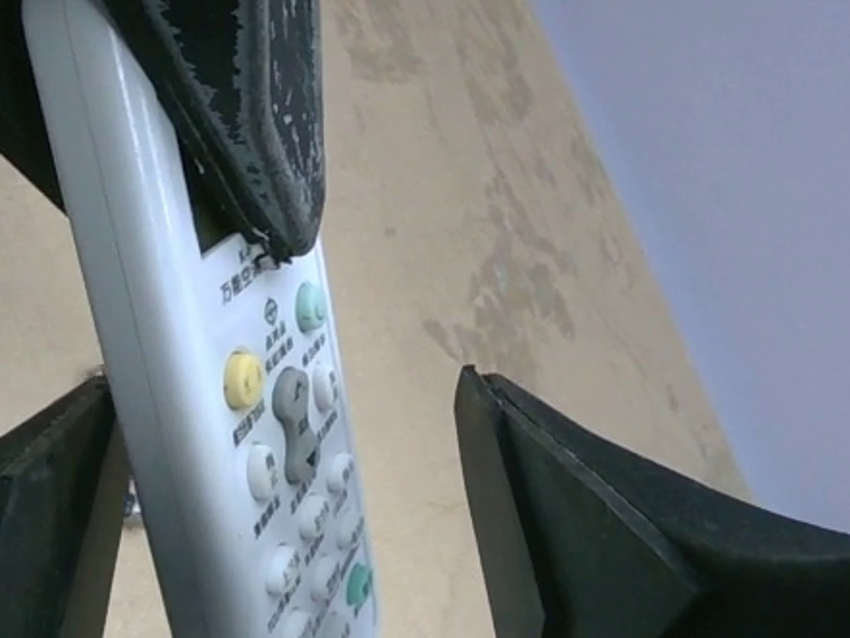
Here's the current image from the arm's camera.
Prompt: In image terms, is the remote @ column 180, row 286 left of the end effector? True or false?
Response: True

